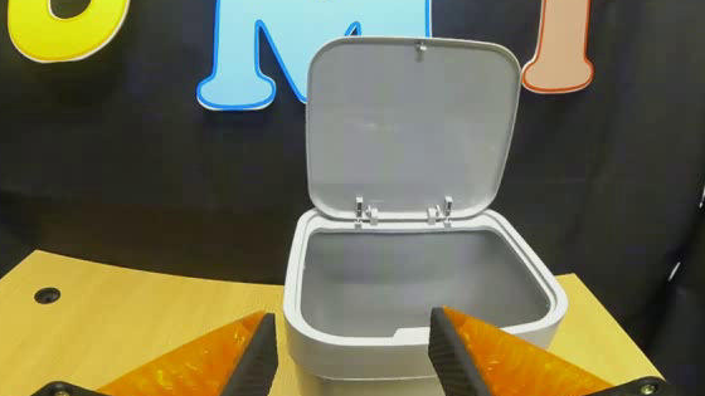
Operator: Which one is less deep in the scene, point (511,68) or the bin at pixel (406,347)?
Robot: The bin at pixel (406,347)
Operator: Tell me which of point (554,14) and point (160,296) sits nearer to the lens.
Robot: Point (554,14)
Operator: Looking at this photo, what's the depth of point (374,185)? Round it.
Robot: 15 inches
